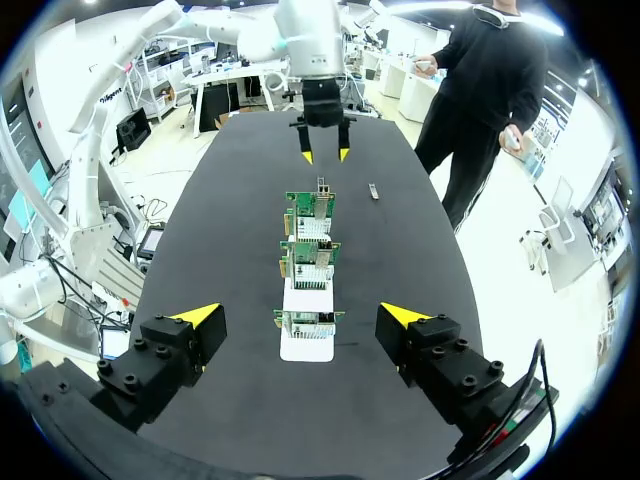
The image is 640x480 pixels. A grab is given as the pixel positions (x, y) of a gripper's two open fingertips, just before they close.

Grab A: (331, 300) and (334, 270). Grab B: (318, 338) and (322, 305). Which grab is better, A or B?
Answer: B

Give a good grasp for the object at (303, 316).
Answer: [[300, 339], [308, 297]]

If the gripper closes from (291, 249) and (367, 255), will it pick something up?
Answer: No

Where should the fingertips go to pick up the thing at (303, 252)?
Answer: [[276, 247], [340, 263]]

